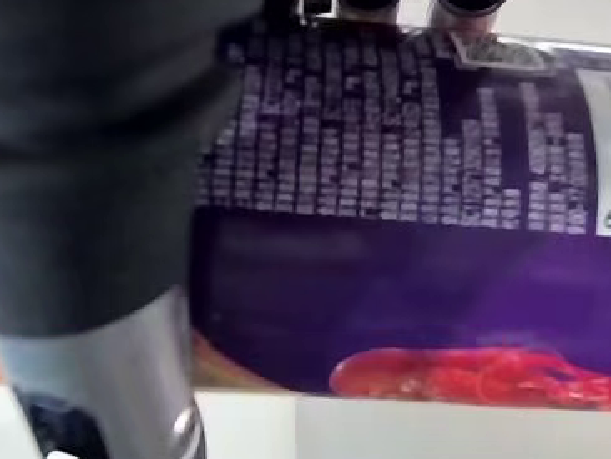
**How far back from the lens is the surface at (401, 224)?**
0.081 metres

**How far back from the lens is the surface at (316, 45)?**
0.088 metres

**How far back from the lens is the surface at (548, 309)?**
0.086 metres

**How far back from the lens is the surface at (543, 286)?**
0.084 metres

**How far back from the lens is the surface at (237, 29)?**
0.087 metres

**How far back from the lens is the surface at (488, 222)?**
0.082 metres

